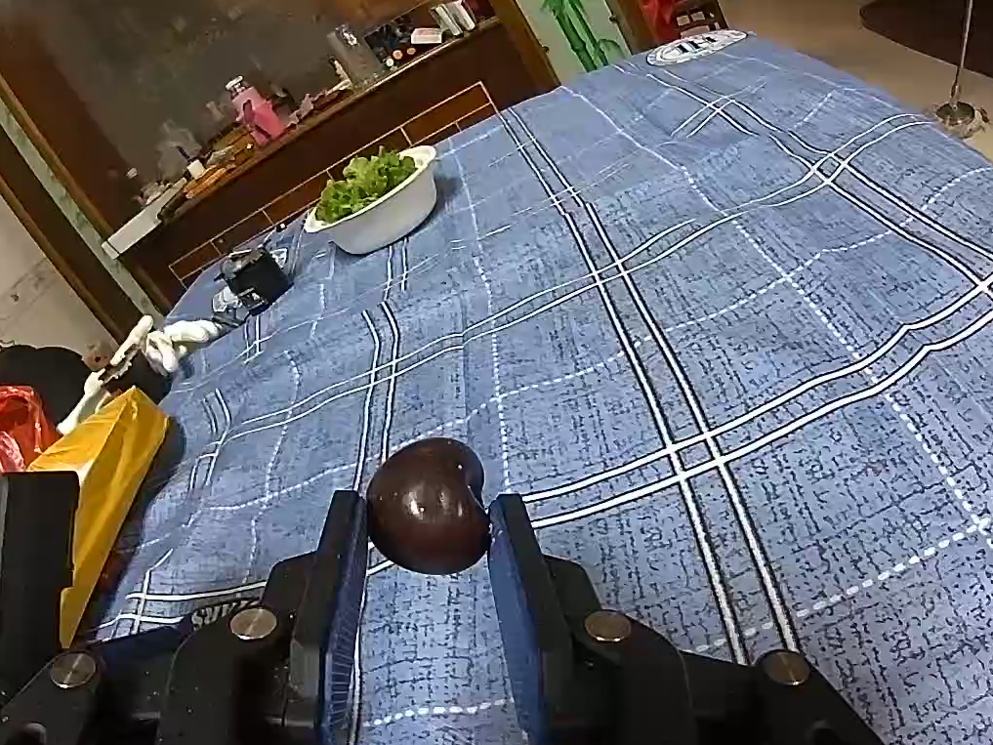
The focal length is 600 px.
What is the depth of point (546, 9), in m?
1.201
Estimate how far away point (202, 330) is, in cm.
58.1
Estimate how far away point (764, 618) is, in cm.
14.4
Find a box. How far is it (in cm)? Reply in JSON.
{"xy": [105, 472], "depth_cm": 38.0}
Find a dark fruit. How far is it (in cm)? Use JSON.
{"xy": [429, 506], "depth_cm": 12.0}
